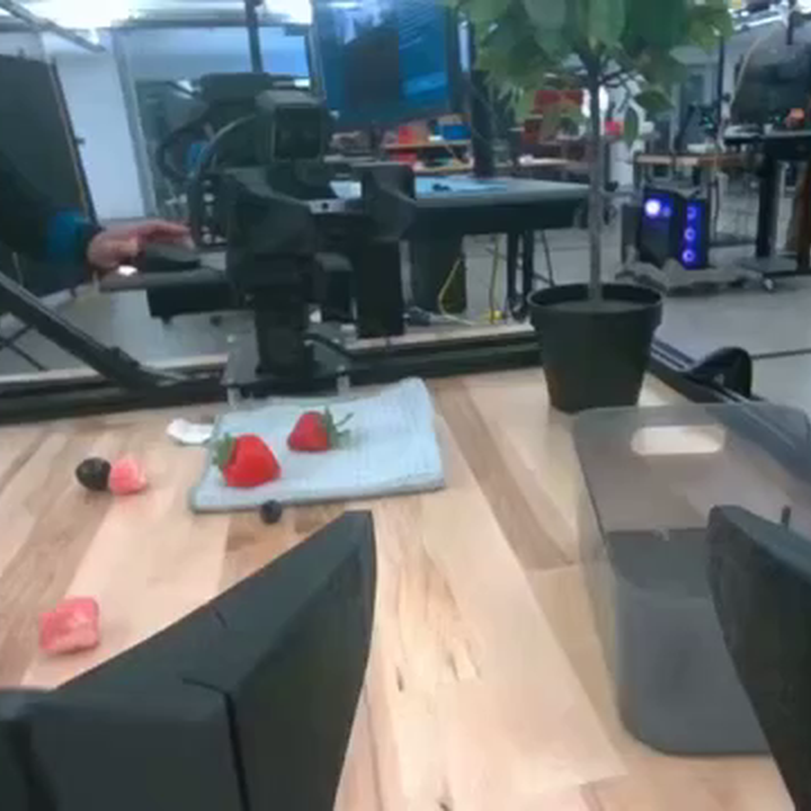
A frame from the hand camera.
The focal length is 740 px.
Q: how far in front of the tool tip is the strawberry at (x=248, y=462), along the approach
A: 375 mm
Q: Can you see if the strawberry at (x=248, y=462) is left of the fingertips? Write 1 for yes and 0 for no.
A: 1
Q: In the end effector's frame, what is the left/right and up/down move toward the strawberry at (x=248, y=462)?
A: left 168 mm; down 162 mm
